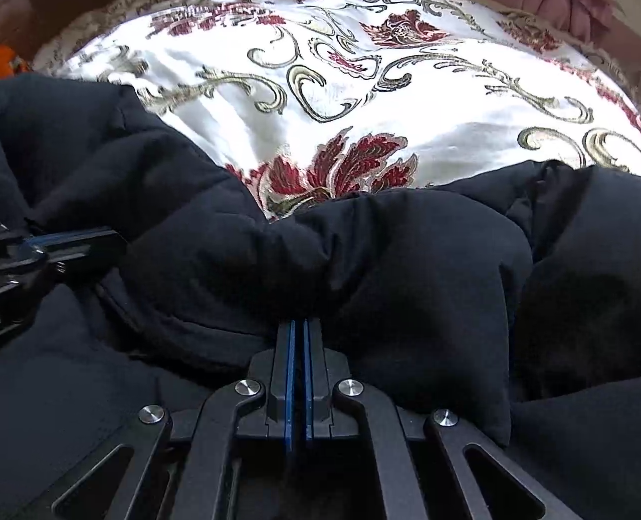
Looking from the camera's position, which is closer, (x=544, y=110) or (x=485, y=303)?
(x=485, y=303)

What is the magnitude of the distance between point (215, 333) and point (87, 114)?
0.496 ft

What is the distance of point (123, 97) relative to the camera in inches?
5.77

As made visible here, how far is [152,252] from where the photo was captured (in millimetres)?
105

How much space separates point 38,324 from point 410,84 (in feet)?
0.826

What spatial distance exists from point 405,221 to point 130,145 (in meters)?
0.132

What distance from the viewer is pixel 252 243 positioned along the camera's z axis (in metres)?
0.106

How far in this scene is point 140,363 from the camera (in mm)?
95

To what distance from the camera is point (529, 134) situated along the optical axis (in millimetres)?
127

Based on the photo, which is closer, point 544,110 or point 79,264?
point 79,264

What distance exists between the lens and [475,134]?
144 millimetres

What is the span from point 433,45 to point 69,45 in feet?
3.528

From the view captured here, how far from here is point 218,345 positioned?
100 millimetres

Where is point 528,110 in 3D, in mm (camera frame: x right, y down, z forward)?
(123, -85, 134)

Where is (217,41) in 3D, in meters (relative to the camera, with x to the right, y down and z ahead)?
(-0.088, -0.195, 0.213)

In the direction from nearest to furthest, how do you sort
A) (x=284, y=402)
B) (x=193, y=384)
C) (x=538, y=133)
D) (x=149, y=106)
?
(x=284, y=402)
(x=193, y=384)
(x=538, y=133)
(x=149, y=106)

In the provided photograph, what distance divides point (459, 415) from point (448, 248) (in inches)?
1.96

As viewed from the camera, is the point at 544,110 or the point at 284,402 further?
the point at 544,110

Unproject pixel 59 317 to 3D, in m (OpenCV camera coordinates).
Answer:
(-0.100, 0.024, 0.086)

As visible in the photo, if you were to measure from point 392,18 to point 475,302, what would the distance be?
19.24 inches

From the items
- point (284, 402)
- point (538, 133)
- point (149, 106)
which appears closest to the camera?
point (284, 402)

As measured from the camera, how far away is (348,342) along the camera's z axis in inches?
4.07

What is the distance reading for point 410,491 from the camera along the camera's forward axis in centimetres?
4.5
